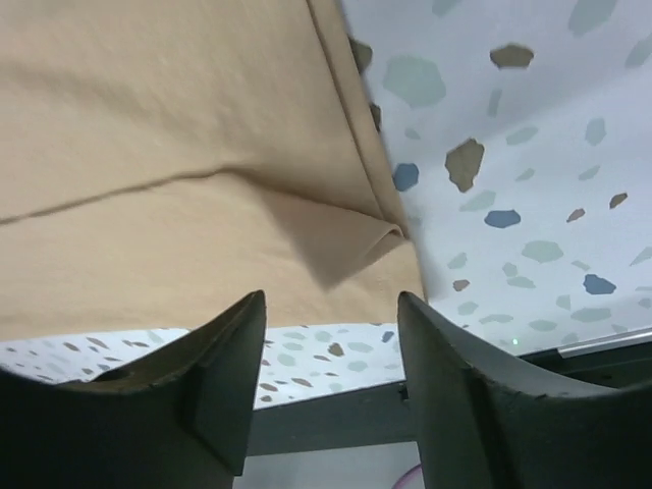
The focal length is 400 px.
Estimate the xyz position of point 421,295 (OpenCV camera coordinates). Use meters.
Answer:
(0.052, 0.027, 0.238)

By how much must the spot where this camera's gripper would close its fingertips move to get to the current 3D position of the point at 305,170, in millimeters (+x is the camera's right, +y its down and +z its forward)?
(-12, -54, 33)

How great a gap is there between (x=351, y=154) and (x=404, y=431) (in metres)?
0.318

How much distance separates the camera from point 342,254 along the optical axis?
212mm

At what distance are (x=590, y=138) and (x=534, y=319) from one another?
0.125 meters

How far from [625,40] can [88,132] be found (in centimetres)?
21.5

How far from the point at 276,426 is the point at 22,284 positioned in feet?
0.933

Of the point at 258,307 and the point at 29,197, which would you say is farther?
the point at 29,197

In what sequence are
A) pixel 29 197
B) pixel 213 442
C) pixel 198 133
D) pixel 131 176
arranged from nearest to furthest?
1. pixel 213 442
2. pixel 198 133
3. pixel 131 176
4. pixel 29 197

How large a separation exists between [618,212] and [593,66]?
0.237ft

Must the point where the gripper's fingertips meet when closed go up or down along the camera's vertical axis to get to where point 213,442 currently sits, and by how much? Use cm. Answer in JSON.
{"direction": "down", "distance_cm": 2.3}

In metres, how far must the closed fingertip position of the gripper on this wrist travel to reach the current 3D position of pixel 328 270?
0.075

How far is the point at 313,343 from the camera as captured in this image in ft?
0.990

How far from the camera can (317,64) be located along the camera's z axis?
5.73 inches

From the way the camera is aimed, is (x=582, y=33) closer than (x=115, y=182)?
Yes

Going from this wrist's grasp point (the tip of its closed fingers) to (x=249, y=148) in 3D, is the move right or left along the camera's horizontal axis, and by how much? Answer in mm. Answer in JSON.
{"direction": "left", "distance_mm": 36}

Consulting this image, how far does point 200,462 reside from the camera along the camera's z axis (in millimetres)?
77

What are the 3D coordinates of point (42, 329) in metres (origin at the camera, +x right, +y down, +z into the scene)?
(-0.262, 0.071, 0.356)

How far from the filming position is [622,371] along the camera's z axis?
253 mm

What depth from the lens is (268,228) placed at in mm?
215

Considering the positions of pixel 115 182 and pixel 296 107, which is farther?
pixel 115 182

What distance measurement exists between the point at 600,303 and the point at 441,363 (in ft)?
0.596

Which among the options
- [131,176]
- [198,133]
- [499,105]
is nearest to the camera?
[499,105]

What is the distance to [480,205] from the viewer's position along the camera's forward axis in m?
0.183

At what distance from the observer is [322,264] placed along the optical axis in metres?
0.223

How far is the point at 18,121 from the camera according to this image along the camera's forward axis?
7.27 inches

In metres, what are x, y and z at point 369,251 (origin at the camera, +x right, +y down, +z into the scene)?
(0.018, 0.000, 0.207)
